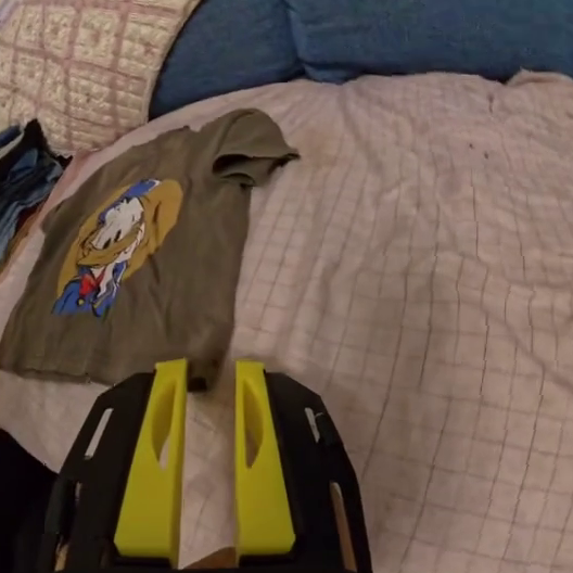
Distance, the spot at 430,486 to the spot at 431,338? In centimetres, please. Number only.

8.2

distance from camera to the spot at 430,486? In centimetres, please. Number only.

12.4

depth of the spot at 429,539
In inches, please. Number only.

4.2

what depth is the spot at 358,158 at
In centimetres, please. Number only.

29.7

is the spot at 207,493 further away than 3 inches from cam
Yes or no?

yes

